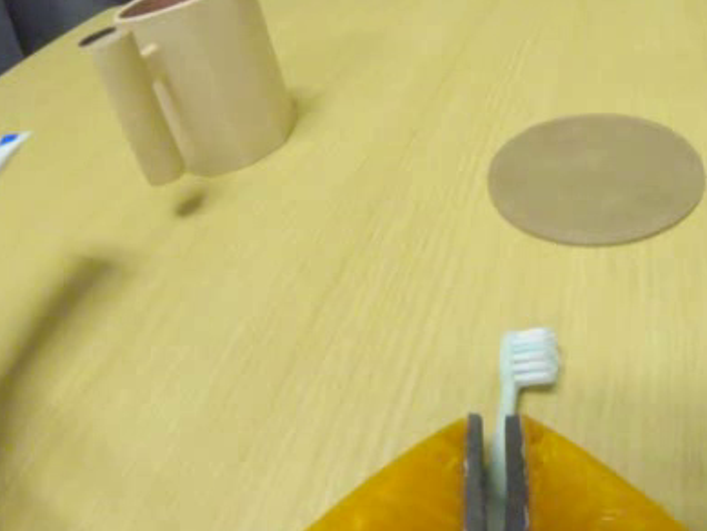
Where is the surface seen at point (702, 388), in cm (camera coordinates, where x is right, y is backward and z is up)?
(9.9, -14.7, -4.6)

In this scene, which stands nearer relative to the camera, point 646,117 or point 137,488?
point 137,488

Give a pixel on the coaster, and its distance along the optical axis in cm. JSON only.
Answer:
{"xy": [595, 179], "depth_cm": 22.5}

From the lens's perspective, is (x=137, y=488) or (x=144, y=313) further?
(x=144, y=313)

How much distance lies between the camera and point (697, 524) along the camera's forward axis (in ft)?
0.391

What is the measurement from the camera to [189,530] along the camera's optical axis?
0.162 meters

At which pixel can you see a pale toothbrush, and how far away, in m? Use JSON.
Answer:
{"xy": [522, 364], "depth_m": 0.167}

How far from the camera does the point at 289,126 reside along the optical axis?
12.51 inches

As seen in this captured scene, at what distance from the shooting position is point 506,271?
20.4cm

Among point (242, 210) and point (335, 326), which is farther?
point (242, 210)

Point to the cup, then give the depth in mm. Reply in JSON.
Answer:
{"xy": [206, 73], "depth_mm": 263}

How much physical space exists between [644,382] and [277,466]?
11.5 cm

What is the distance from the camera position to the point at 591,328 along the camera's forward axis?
0.576ft

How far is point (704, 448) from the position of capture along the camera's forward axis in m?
0.134

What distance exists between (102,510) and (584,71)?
338 mm

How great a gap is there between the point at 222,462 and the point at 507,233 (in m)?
0.141

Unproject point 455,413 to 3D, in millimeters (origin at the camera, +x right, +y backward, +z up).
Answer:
(28, -169, -51)

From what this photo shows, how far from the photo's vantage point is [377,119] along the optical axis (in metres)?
0.310

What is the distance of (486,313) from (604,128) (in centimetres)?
13.0

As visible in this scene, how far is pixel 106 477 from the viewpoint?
7.26 inches
